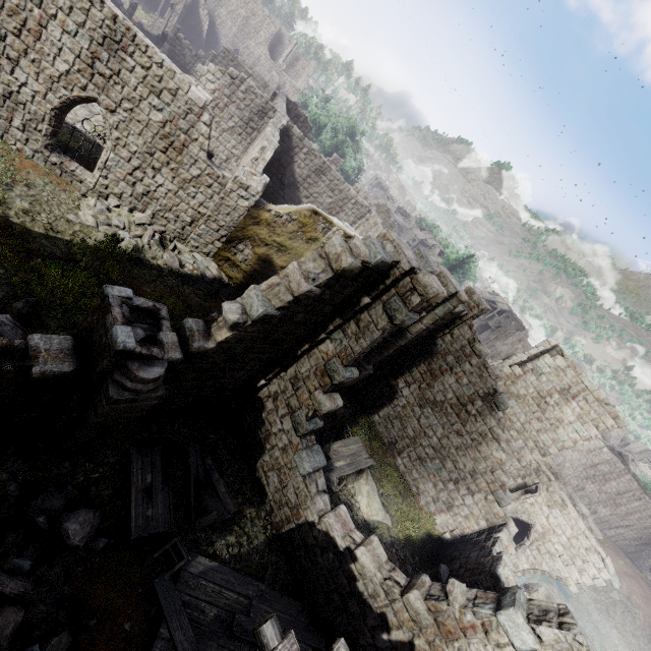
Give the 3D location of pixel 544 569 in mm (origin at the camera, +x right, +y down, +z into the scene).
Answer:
(11785, 13098, 17500)

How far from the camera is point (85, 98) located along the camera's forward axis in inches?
466

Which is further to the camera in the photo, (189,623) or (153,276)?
(153,276)

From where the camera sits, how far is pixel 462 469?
15.6 meters

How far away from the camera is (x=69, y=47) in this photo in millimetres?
10891

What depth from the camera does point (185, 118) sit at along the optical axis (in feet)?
40.7

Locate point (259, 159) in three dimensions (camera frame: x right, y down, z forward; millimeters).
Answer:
(-3234, -8199, 16047)

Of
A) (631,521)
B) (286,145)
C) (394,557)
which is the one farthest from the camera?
(631,521)

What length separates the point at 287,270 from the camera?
23.9 ft

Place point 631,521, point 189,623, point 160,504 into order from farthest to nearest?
point 631,521 > point 160,504 > point 189,623

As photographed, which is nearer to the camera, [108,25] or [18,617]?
[18,617]

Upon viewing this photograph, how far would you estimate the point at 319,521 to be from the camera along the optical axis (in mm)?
9062

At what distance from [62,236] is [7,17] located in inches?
267

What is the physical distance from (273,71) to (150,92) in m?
61.3

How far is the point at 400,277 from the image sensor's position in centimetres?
824

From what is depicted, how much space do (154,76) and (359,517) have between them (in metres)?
18.1

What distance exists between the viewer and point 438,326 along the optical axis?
51.9 ft

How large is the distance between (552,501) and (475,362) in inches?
381

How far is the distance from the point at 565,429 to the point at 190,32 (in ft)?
218

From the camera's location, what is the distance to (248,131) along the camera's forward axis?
21.2m

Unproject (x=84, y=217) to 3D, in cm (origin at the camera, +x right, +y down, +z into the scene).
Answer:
(-927, -418, 1255)

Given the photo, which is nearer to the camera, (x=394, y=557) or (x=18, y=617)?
(x=18, y=617)

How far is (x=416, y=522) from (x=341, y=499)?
501 centimetres
